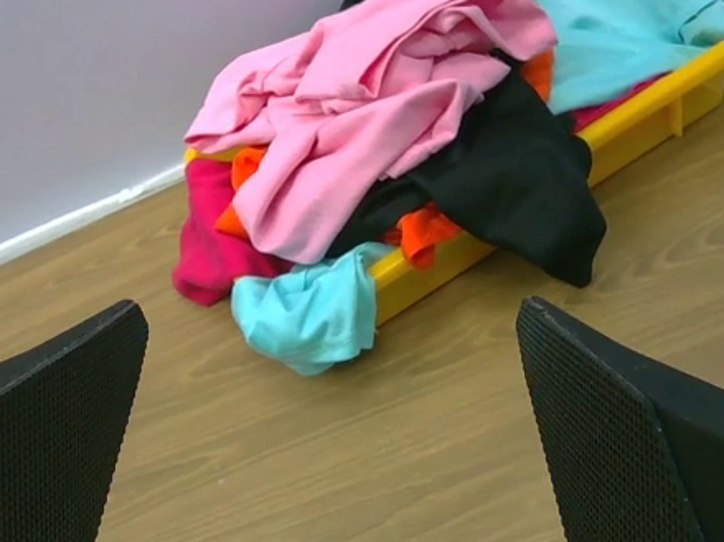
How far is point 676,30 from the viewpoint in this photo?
1.410 feet

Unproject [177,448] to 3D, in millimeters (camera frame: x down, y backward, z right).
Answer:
(123, -454, -128)

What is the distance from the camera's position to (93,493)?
0.403 feet

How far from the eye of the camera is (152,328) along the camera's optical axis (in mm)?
534

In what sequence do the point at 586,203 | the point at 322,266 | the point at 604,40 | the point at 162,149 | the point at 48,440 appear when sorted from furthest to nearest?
1. the point at 162,149
2. the point at 604,40
3. the point at 322,266
4. the point at 586,203
5. the point at 48,440

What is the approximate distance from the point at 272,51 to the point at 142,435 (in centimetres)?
30.9

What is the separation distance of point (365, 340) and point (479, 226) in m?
0.100

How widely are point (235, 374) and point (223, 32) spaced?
0.313 meters

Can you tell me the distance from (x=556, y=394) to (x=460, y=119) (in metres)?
0.285

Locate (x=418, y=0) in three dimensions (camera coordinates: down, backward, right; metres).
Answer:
(-0.170, -0.397, 0.035)

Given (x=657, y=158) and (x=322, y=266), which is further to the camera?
(x=657, y=158)

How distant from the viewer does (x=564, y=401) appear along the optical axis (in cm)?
12.1

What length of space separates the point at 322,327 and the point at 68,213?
0.438m

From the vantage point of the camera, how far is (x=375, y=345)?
444mm

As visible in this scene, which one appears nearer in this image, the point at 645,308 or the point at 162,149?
the point at 645,308

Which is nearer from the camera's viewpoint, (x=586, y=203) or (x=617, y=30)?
(x=586, y=203)

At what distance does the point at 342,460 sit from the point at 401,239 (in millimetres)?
142

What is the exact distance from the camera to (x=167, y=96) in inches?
24.11

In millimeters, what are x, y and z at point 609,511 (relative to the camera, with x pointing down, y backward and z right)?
(37, -101, 38)

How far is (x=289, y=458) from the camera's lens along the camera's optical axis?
0.418m

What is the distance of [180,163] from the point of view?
67.0 centimetres

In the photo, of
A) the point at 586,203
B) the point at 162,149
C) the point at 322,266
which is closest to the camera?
the point at 586,203

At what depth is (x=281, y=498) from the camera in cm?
40.5
